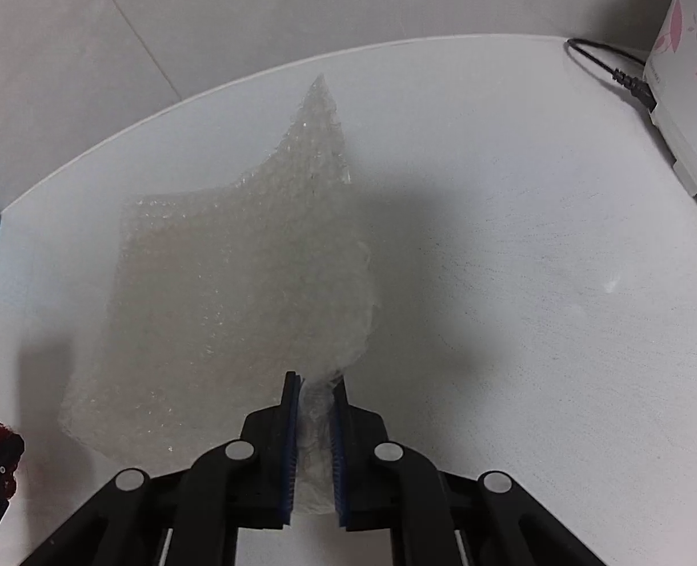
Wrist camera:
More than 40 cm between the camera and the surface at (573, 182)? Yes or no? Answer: No.
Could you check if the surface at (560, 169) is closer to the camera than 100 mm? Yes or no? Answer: No.
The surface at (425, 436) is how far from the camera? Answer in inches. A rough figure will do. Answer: ~7 in.
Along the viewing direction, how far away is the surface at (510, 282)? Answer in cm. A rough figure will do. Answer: ~19 cm.
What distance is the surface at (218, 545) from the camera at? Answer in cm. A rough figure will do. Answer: ~5 cm.
